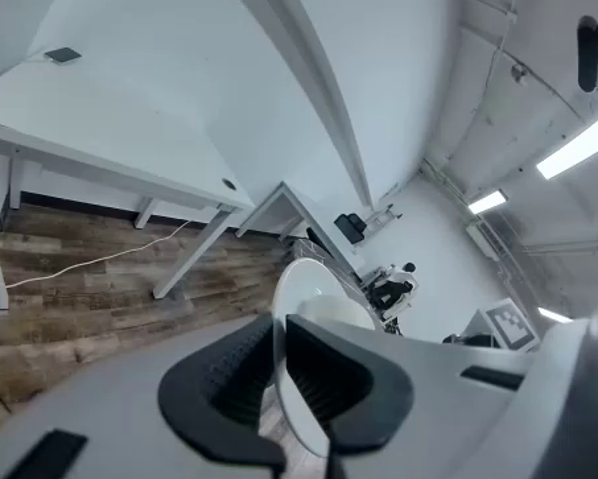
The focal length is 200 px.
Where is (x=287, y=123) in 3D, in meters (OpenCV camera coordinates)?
(-0.067, -0.767, 1.190)

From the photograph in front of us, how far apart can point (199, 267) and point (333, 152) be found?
156.3cm

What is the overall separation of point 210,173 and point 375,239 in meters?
4.77

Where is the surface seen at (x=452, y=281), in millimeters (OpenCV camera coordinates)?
(3582, 1042, 4146)

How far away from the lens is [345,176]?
242.7 centimetres

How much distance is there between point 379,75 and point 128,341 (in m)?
2.15

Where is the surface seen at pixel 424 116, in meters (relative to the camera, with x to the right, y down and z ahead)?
(1.692, -1.560, 2.147)

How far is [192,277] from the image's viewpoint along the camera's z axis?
3.921ft

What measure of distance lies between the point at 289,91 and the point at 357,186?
2214 millimetres

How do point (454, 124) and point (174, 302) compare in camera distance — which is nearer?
point (174, 302)

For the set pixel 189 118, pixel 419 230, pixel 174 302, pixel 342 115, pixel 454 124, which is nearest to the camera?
pixel 189 118

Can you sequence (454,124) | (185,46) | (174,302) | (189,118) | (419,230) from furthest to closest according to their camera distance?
(419,230) > (454,124) > (174,302) > (189,118) > (185,46)

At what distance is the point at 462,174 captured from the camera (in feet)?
10.83

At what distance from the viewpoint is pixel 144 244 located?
1.02m

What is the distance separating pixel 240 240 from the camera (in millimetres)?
1994

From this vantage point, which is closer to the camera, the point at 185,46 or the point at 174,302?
the point at 185,46

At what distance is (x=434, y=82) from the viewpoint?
159.8cm

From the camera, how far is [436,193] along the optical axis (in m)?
4.40

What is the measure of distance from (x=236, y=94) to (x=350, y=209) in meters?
3.22

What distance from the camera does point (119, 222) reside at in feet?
3.06

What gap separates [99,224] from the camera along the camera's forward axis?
80.2 centimetres

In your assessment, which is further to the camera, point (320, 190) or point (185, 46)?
point (320, 190)

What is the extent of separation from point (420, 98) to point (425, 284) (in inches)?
159.01
